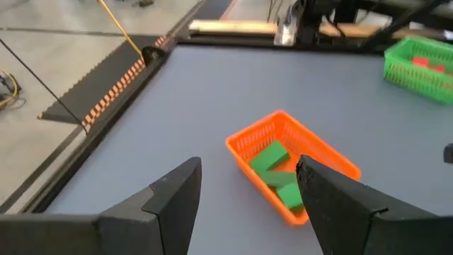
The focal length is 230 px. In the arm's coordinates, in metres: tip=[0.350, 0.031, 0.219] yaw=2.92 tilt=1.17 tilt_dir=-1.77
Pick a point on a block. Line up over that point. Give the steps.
Block: pixel (274, 155)
Where the gripper would land: below the image
Error right in the image ~ 0.048 m
Error up in the image ~ 0.168 m
Image right, in the arm's axes = (cos(yaw), sin(yaw)) = (cos(2.92), sin(2.92)) = (-0.976, 0.220)
Image up, in the arm's axes = (-sin(yaw), cos(yaw)) = (-0.220, -0.976)
Move = error right * image right + error up * image up = 0.048 * (-0.976, 0.220) + 0.168 * (-0.220, -0.976) = (-0.084, -0.153) m
Goal = tip + move = (0.350, 0.031) + (-0.084, -0.153) = (0.266, -0.122) m
Distance to move = sqrt((-0.084)**2 + (-0.153)**2) = 0.175 m
Lined up to begin with (within 0.02 m)? 0.175 >= 0.02, so no
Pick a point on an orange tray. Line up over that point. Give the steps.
Orange tray: pixel (277, 127)
Where the gripper would land: below the image
Error right in the image ~ 0.060 m
Error up in the image ~ 0.212 m
Image right, in the arm's axes = (cos(yaw), sin(yaw)) = (cos(2.92), sin(2.92)) = (-0.976, 0.220)
Image up, in the arm's axes = (-sin(yaw), cos(yaw)) = (-0.220, -0.976)
Move = error right * image right + error up * image up = 0.060 * (-0.976, 0.220) + 0.212 * (-0.220, -0.976) = (-0.105, -0.194) m
Goal = tip + move = (0.350, 0.031) + (-0.105, -0.194) = (0.245, -0.163) m
Distance to move = sqrt((-0.105)**2 + (-0.194)**2) = 0.221 m
Lined up to begin with (within 0.02 m)? 0.221 >= 0.02, so no
